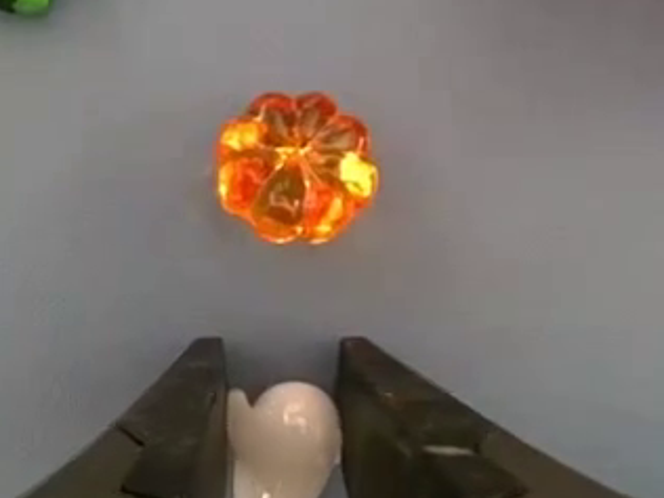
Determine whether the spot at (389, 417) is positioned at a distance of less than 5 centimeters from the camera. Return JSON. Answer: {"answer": false}
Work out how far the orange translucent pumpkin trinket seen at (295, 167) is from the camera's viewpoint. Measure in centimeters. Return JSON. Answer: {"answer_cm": 9.7}
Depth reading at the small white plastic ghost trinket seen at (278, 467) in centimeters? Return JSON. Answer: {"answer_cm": 9.8}
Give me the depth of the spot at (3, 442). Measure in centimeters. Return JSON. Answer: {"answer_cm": 10.0}
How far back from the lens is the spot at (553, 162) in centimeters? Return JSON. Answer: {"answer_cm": 11.8}
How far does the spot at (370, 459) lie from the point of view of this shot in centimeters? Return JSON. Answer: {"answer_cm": 8.8}
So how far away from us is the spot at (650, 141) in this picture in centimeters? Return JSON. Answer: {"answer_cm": 12.2}
